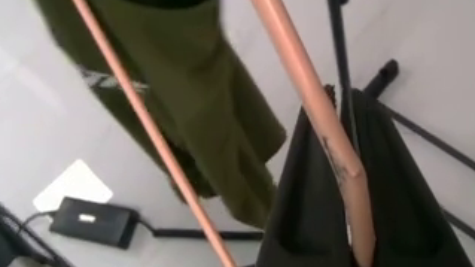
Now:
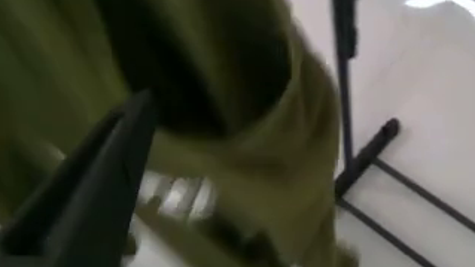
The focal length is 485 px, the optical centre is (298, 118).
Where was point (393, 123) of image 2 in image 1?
[392, 64]
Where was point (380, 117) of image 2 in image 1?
[378, 59]
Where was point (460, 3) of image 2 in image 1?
out of view
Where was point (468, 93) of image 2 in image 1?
[468, 30]
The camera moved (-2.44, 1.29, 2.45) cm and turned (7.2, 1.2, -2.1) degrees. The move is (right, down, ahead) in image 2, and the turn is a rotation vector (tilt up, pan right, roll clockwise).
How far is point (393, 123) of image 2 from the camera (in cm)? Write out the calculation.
Same point in image 1: (392, 64)
Lens distortion: small
With the camera's turn undone = (392, 64) rotated by (-7.2, -1.2, 2.1) degrees = (382, 129)
Disparity in x = 382 - 393 = -11 px
Pixels from centre = 382 - 298 = 84 px
Depth = (focal length · move right - pixels from centre · move ahead) / disparity = (485 · (-2.44) - 84 · 2.45) / (-11) = (-1183.4 - 205.8) / (-11) = -1389.2 / (-11) = 126.3 cm
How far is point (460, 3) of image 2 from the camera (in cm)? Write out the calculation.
Same point in image 1: out of view, so can't triangulate
Depth ≈ 149.7 cm
